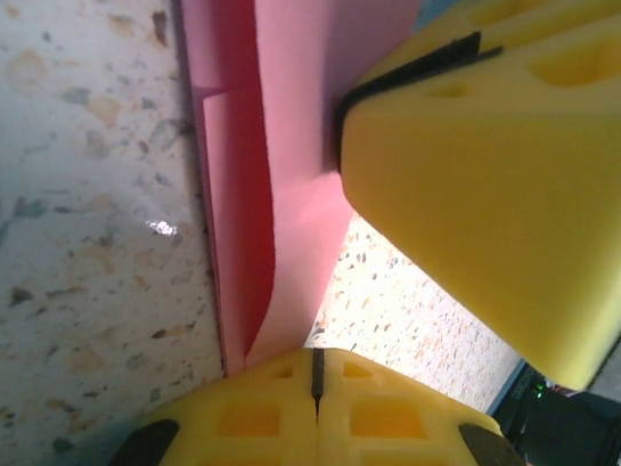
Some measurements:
In the wrist camera view, aligning the jaws with the paper at pixel (289, 17) takes a move of 4 millimetres to the left and 69 millimetres up.
